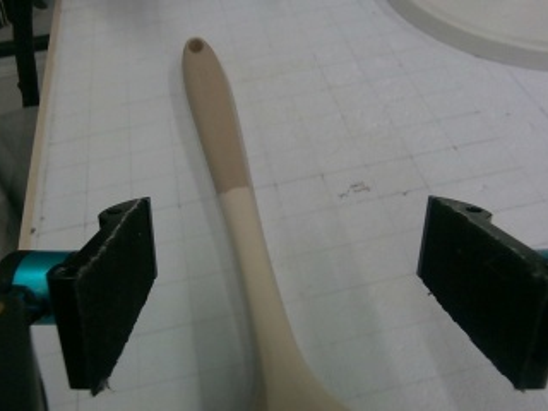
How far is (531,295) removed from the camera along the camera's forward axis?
0.067 m

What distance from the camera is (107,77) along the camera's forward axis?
0.758ft

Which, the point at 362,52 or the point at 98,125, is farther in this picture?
the point at 362,52

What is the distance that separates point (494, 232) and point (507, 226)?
0.352ft

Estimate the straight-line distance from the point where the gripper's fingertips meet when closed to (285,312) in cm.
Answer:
5.2

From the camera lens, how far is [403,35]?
9.63 inches

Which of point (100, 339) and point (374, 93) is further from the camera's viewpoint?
point (374, 93)

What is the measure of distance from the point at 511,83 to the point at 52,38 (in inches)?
11.89

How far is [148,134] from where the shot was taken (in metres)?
0.204

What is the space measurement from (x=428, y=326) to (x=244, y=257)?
7.8 cm

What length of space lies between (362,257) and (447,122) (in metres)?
0.095

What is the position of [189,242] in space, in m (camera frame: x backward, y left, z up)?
(-0.169, 0.039, -0.017)

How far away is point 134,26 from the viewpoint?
259 millimetres

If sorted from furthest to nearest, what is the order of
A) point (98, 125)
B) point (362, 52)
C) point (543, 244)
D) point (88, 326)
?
point (362, 52) > point (98, 125) > point (543, 244) > point (88, 326)

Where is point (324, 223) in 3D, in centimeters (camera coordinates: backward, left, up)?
(-17.3, -2.3, -0.8)

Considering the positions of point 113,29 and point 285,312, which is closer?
point 285,312

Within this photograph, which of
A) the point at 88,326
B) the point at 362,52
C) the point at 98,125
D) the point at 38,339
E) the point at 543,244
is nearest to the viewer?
the point at 88,326

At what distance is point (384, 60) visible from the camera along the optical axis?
0.761 ft

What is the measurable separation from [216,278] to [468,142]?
0.144 meters

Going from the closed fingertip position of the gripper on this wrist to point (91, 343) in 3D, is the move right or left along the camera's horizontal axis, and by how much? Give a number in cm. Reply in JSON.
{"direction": "left", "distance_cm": 3.3}

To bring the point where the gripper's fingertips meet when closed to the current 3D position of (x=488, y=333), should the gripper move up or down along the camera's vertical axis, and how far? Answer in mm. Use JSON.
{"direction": "down", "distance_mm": 18}

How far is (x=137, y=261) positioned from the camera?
0.086m

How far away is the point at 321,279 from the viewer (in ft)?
0.521

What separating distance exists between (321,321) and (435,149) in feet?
0.352

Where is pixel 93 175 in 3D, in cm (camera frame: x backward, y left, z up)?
(-19.1, 9.6, 1.6)

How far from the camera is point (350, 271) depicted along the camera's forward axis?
161 millimetres

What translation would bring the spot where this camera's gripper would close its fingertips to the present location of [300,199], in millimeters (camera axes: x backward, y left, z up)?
(-68, -12, 11)
